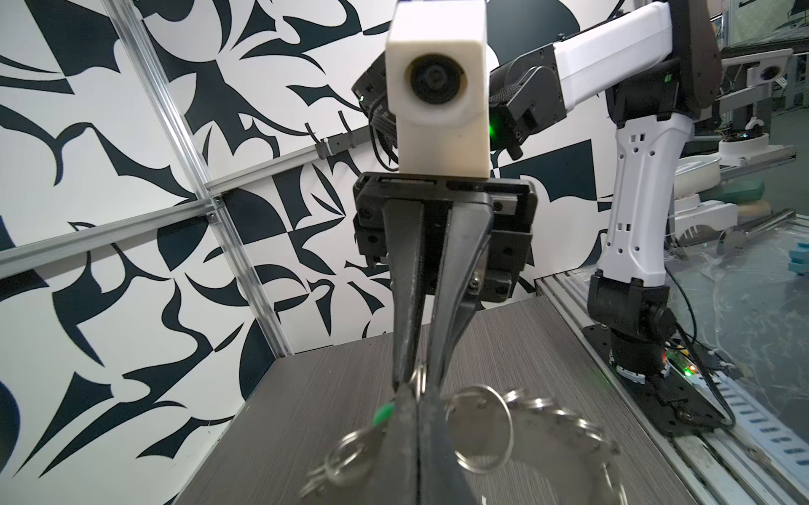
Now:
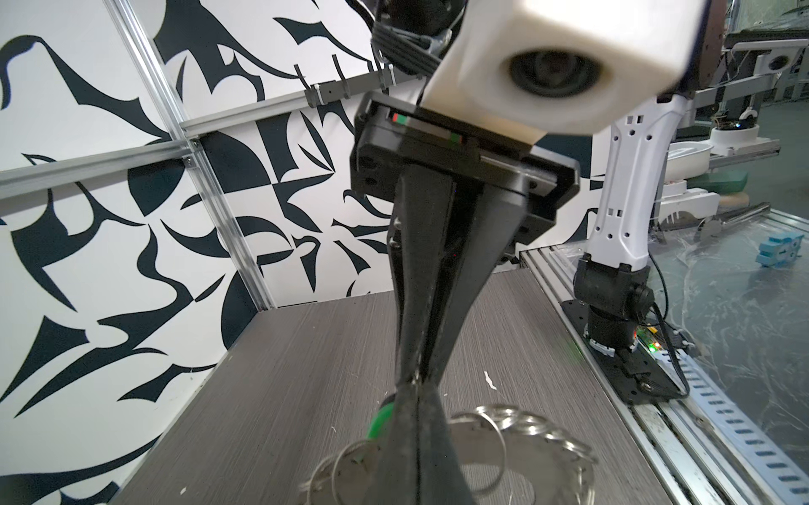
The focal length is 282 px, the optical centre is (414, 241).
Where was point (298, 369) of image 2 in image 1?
[314, 416]
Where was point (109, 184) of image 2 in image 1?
[140, 243]
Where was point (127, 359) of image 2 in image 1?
[147, 413]
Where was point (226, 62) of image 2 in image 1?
[246, 127]
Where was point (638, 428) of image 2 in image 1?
[683, 464]
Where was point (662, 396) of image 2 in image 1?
[705, 426]
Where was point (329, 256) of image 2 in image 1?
[343, 298]
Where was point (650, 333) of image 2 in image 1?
[683, 355]
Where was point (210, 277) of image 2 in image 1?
[229, 326]
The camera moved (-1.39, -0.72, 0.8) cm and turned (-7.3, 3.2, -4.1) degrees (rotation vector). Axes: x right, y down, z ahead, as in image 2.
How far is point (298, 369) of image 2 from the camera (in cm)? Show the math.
Match in image 1: (314, 416)
Lens distortion: small, but non-square pixels can throw off triangulation
Estimated depth ≈ 54.8 cm
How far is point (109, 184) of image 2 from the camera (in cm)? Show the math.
Match in image 1: (140, 243)
Lens distortion: small
Corrected for the turn = (140, 243) rotated by (7.3, -3.2, 4.1) degrees = (106, 184)
Parallax in x = 106 − 109 = -3 px, too small to triangulate
Estimated depth ≈ 49.1 cm
